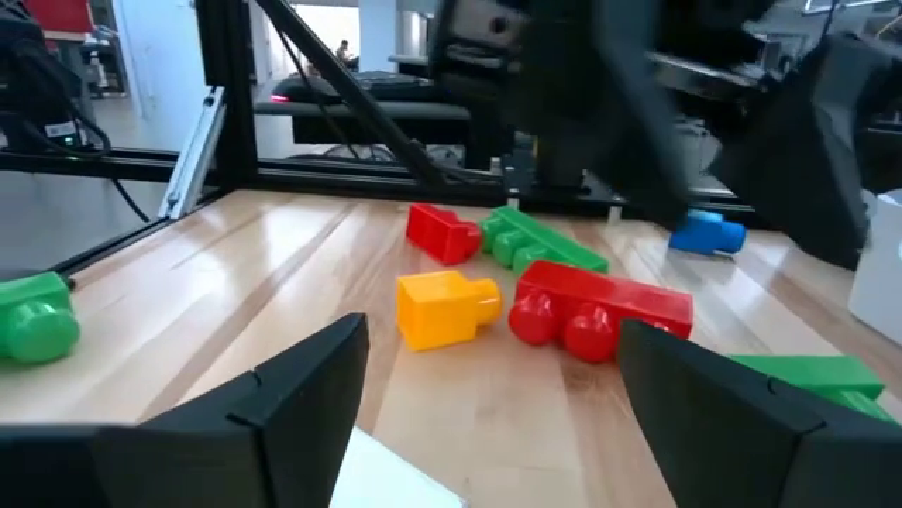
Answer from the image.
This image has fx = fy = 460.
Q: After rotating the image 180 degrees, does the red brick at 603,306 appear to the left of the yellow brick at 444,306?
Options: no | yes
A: yes
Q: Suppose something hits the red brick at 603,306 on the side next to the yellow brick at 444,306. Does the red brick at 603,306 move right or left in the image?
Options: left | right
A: right
